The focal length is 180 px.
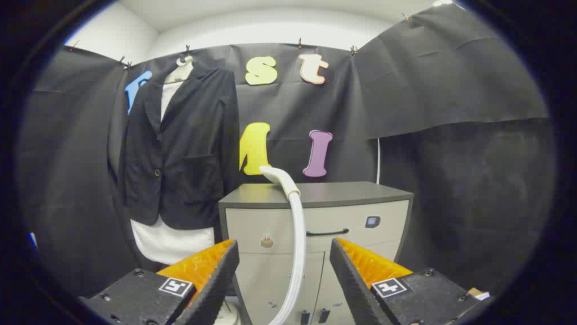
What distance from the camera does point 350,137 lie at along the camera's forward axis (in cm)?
107.8

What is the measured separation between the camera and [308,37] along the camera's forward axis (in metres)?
1.07

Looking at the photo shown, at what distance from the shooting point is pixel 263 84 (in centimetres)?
103.4

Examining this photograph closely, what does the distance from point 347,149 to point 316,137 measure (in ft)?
0.69

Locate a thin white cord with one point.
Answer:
(378, 161)

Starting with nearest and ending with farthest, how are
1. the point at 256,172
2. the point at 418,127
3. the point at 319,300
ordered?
the point at 319,300 < the point at 418,127 < the point at 256,172

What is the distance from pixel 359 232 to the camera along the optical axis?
1.452ft

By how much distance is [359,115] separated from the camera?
107.1cm

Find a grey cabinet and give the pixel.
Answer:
[317, 193]

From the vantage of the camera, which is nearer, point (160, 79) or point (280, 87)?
point (160, 79)

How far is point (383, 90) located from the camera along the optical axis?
2.682ft

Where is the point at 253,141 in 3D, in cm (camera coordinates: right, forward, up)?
(-19.4, 99.3, 13.4)

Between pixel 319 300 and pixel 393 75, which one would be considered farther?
pixel 393 75

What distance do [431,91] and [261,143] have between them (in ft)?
2.96

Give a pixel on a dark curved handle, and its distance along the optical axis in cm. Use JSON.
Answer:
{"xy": [327, 232], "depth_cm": 43.6}

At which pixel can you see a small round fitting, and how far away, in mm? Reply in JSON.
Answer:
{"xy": [266, 241], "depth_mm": 420}

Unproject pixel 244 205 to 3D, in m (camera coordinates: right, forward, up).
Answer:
(-0.106, 0.418, -0.118)

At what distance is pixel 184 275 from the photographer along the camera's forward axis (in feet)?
0.23

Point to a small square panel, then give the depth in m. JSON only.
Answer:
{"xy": [372, 222], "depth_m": 0.444}

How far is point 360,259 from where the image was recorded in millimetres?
98

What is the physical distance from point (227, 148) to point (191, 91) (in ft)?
0.88

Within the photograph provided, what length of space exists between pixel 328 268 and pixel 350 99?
1084 millimetres
